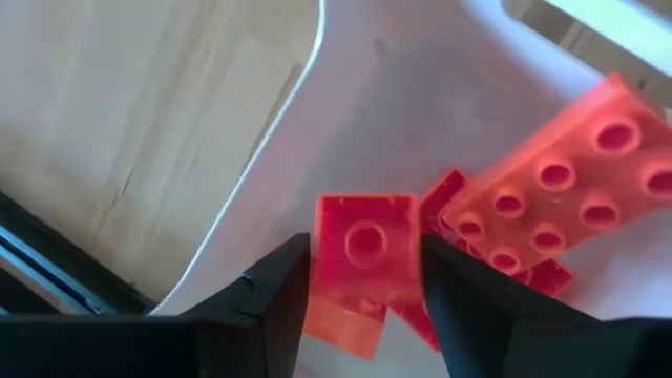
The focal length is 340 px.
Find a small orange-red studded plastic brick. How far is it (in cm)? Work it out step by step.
Position in the image: (584, 179)
Opposite edges: (531, 138), (603, 232)
Size in pixels = √((603 - 531)² + (232 - 138)²) = 118 px
Actual size ≈ 3.3 cm
Distance = focal length × actual size / size in pixels = 340 × 3.3 / 118 = 9.5 cm
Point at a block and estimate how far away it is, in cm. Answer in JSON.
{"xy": [412, 316], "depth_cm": 14.8}
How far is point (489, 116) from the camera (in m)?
0.148
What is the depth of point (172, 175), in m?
0.193
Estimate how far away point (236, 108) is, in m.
0.177
